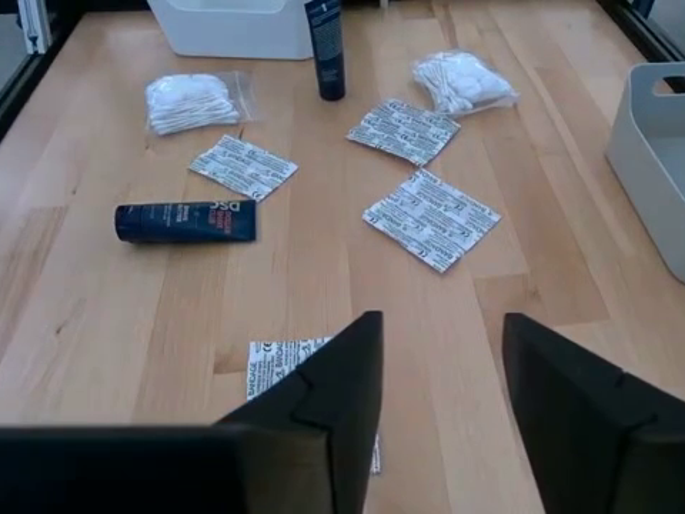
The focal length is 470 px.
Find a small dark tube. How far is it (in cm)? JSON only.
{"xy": [196, 222], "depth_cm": 36.6}
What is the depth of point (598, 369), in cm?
7.6
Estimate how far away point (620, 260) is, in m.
0.371
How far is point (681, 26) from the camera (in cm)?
252.8
